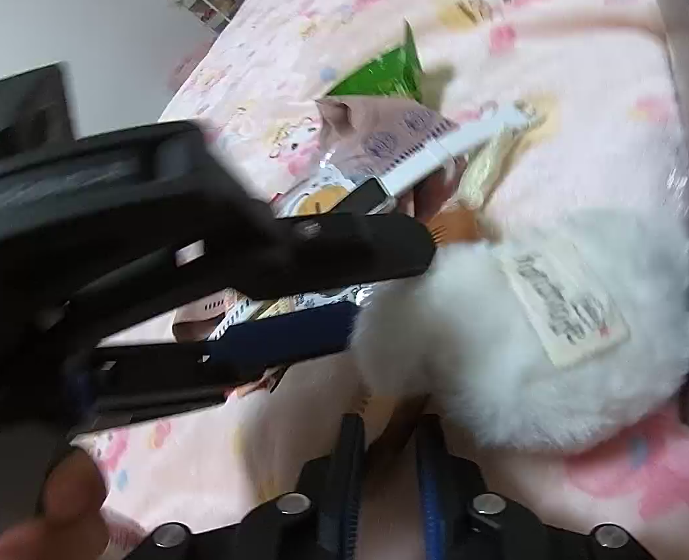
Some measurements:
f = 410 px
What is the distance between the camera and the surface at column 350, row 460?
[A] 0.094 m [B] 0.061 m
A

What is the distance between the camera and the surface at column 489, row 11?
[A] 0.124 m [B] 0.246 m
B

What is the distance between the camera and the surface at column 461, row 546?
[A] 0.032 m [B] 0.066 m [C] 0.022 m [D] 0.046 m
B

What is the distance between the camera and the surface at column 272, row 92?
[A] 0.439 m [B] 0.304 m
A

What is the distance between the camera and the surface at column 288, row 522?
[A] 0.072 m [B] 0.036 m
A

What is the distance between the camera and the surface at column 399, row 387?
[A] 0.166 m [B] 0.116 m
B

